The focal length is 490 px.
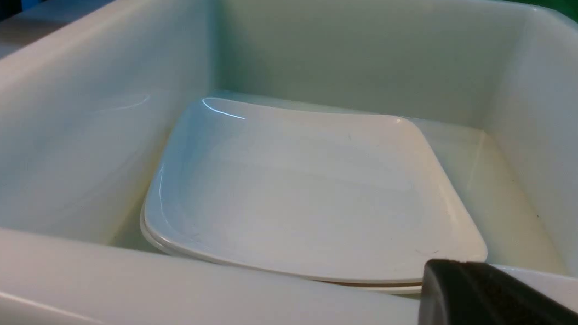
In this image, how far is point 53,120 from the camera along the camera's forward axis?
26.5 centimetres

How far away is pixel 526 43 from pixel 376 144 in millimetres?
179

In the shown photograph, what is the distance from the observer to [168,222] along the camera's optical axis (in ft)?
1.136

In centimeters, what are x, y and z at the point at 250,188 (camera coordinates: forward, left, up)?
(40.1, 3.2, -2.1)

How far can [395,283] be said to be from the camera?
12.96 inches

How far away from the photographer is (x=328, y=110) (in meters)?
0.563

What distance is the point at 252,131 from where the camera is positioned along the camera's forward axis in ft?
1.581

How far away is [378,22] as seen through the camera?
522 millimetres

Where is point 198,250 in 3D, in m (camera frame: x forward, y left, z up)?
(0.325, 0.060, -0.058)

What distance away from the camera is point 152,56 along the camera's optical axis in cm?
38.7

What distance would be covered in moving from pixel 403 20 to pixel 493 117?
0.478ft

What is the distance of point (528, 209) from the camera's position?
1.432ft

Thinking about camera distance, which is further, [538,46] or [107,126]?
[538,46]

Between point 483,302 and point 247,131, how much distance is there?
15.72 inches

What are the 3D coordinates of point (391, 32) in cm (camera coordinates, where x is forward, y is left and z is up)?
(52.5, -10.8, 13.7)

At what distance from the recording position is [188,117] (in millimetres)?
475

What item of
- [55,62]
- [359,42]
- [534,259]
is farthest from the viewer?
[359,42]

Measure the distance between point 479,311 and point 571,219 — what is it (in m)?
0.336

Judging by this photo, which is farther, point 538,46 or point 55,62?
point 538,46

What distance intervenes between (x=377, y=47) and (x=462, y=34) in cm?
8.7

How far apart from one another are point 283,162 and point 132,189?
0.135 m

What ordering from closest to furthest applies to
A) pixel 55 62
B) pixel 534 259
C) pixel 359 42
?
pixel 55 62 < pixel 534 259 < pixel 359 42
